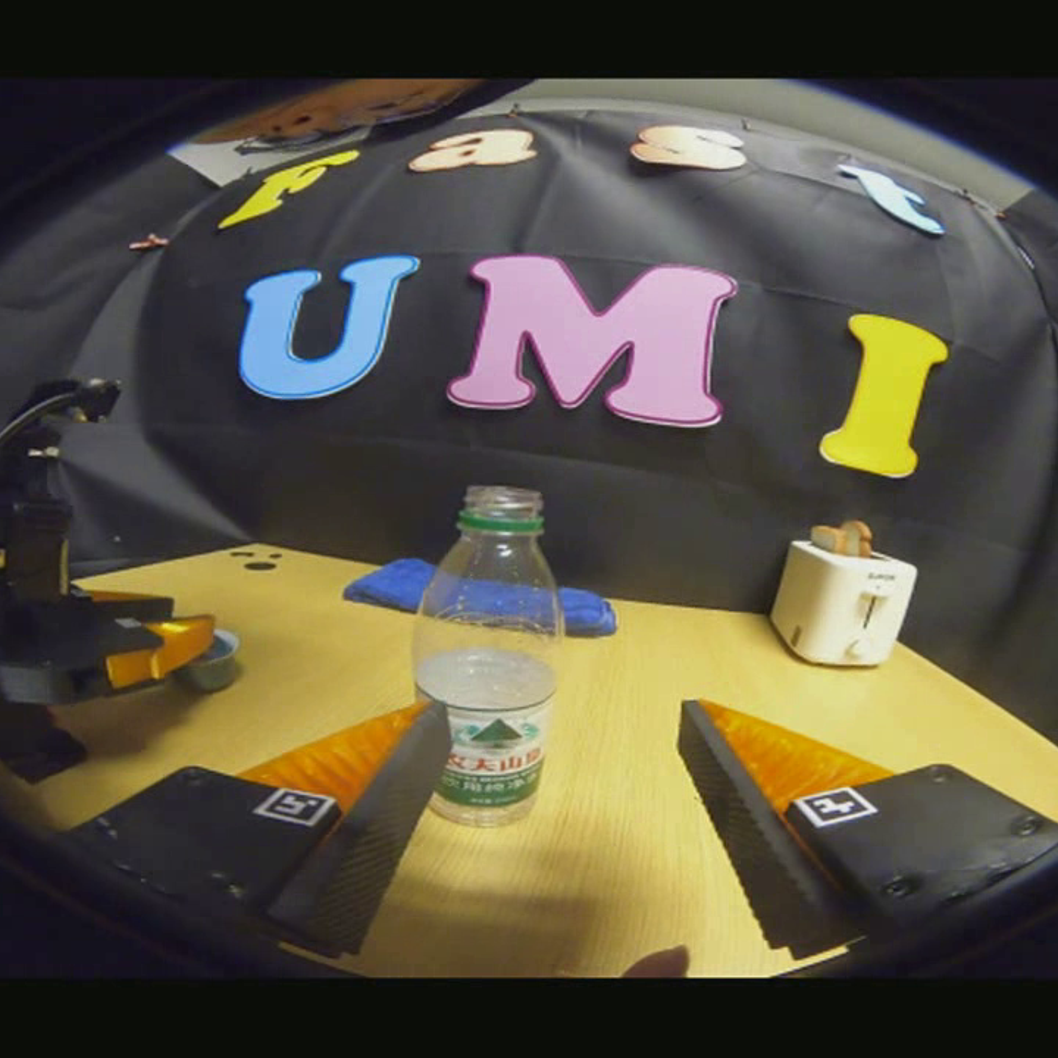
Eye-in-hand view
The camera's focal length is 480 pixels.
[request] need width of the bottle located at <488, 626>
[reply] roughly 6 centimeters
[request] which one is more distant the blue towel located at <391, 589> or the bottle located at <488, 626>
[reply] the blue towel
